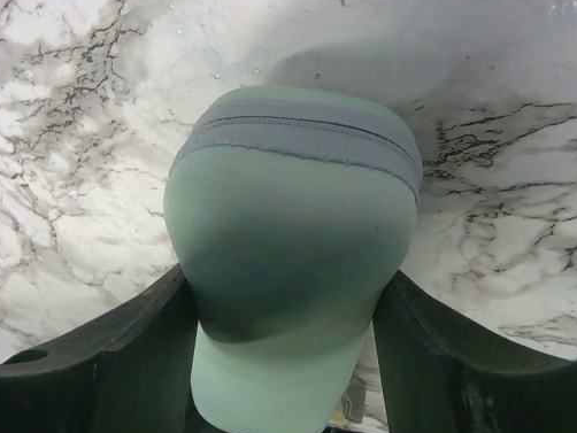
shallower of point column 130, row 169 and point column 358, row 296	point column 358, row 296
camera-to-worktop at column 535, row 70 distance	11.2 cm
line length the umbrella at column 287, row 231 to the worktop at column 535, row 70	7.5 cm
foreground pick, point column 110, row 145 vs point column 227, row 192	point column 227, row 192
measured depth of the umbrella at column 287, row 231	10.8 cm
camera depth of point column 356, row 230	10.6 cm
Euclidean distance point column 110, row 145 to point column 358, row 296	13.7 cm
